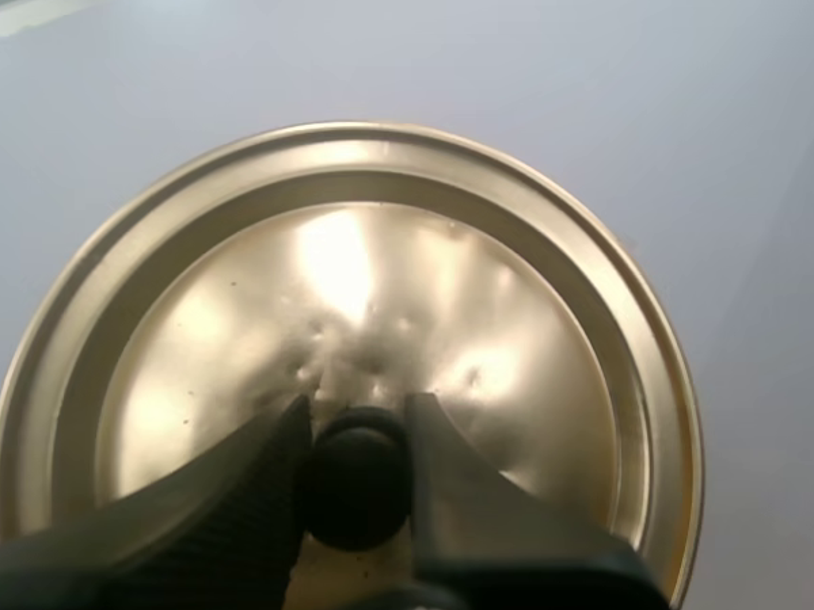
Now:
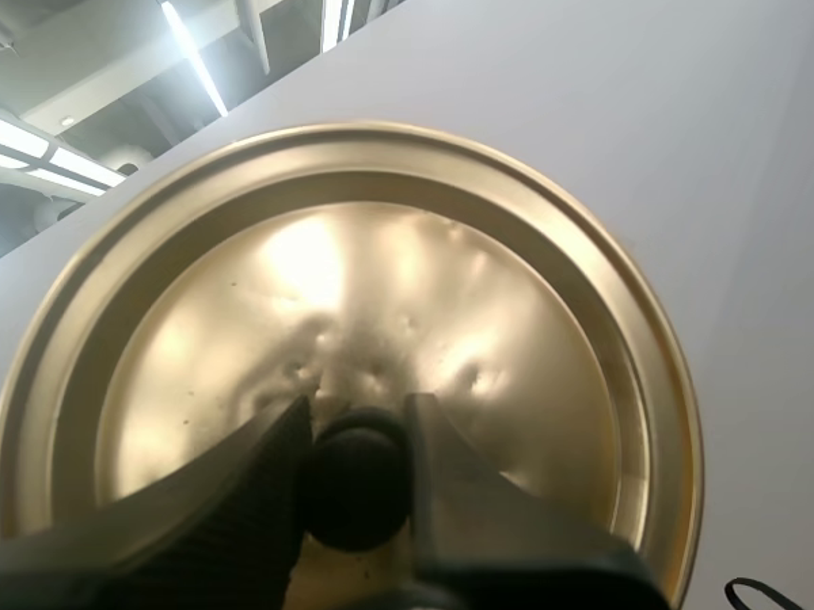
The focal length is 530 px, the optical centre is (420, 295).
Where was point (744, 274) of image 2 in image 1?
[752, 286]
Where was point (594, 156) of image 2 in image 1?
[616, 124]
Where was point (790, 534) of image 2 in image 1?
[751, 576]
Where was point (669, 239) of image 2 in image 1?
[681, 233]
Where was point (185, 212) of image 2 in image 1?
moved
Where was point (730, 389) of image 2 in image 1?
[718, 411]
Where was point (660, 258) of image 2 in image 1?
[668, 253]
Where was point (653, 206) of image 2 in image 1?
[670, 193]
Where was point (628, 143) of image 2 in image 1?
[655, 116]
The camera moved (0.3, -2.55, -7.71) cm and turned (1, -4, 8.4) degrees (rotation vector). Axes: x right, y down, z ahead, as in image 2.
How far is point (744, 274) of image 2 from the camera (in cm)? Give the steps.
In image 1: (752, 286)
Lens distortion: small
Corrected for the turn = (752, 286) rotated by (-1, 4, -8.4) degrees = (801, 242)
Disparity in x = 801 - 744 = 57 px
Pixels from centre = 801 - 420 = 381 px
Depth = (focal length * move right - pixels from centre * move ahead) / disparity = (530 * 0.3 - 381 * (-7.71)) / 57 = (159 - (-2937.51)) / 57 = 3096.51 / 57 = 54.3 cm
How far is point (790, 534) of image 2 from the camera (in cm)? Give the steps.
In image 1: (751, 576)
Lens distortion: small
Corrected for the turn = (751, 576) rotated by (-1, 4, -8.4) degrees = (850, 545)
Disparity in x = 850 - 790 = 60 px
Pixels from centre = 850 - 420 = 430 px
Depth = (focal length * move right - pixels from centre * move ahead) / disparity = (530 * 0.3 - 430 * (-7.71)) / 60 = (159 - (-3315.3)) / 60 = 3474.3 / 60 = 57.9 cm
